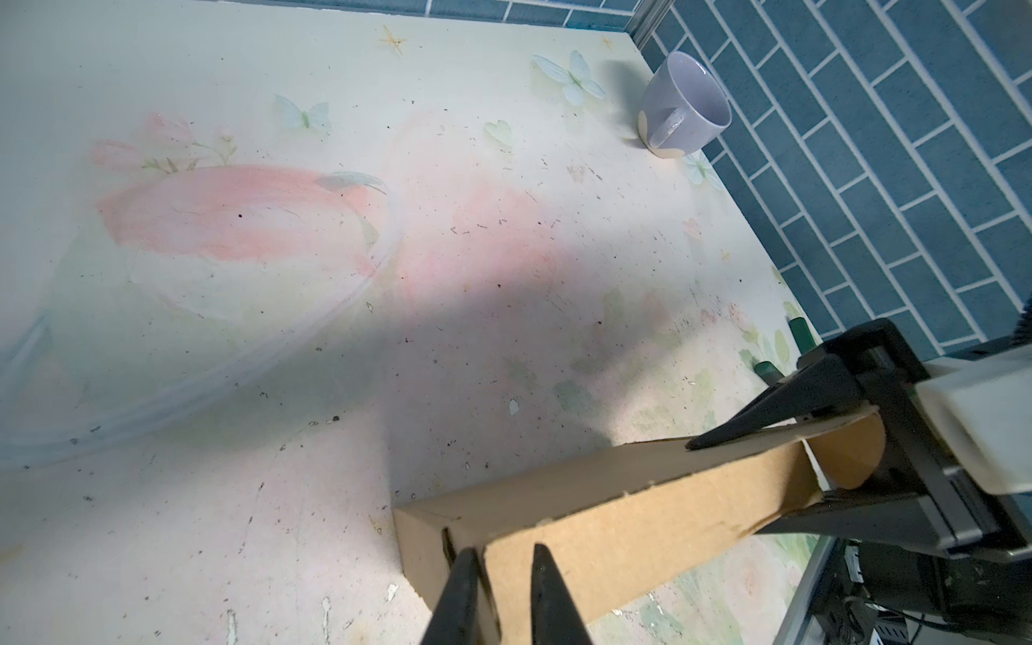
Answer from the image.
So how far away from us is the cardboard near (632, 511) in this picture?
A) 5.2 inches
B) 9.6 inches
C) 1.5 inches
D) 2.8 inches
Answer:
A
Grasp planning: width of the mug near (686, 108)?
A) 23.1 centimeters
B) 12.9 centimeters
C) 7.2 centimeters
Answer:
B
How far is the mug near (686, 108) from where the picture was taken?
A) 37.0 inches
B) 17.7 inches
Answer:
B
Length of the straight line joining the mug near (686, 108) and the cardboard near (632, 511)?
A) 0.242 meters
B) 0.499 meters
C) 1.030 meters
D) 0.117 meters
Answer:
B
